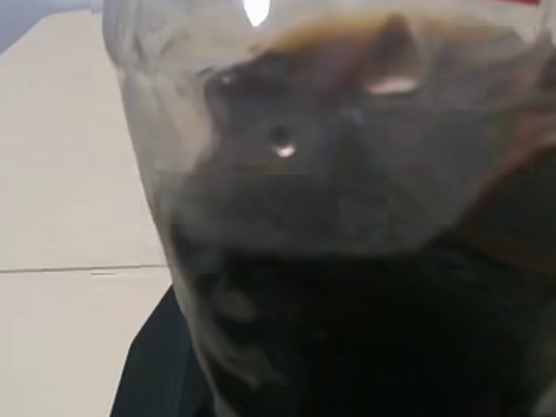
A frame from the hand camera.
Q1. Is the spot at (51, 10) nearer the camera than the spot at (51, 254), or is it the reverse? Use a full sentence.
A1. In the comparison between the spot at (51, 10) and the spot at (51, 254), the closer to the camera is the spot at (51, 254).

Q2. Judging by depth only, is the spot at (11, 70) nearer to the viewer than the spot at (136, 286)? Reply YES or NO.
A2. NO

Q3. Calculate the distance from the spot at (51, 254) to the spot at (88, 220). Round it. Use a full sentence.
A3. Taking depth into account, the spot at (51, 254) and the spot at (88, 220) are 3 cm apart.

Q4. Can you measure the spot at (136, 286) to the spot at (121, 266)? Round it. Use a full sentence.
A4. The Euclidean distance from the spot at (136, 286) to the spot at (121, 266) measures 2 cm.

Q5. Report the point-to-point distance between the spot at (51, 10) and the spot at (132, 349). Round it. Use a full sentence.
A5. The distance from the spot at (51, 10) to the spot at (132, 349) is 68 cm.

